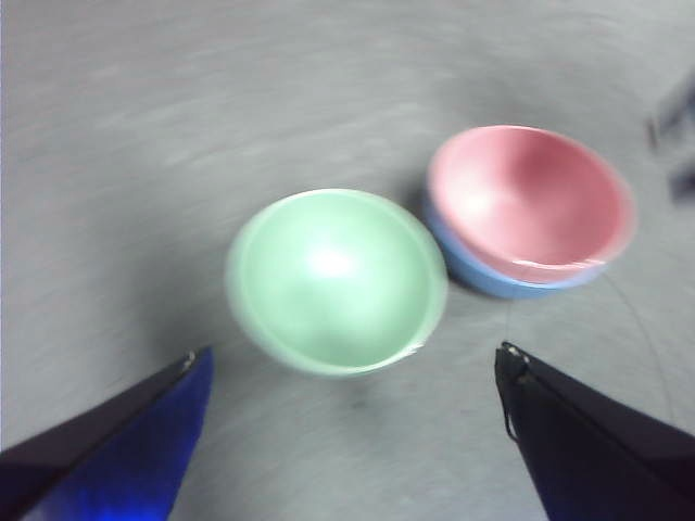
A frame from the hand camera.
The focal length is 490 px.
Q: How far into the scene is the red bowl at (526, 206), counting from the camera (metres)?
A: 0.471 meters.
Q: What's the distance from my viewpoint to the spot at (498, 136) (metres)?
A: 0.436 meters.
Q: Compare the depth of the spot at (640, 462) and the spot at (436, 386); which is closer to the camera?
A: The spot at (640, 462).
Q: Looking at this photo, what's the depth of the green bowl at (336, 279) (metres)?
A: 0.424 meters.
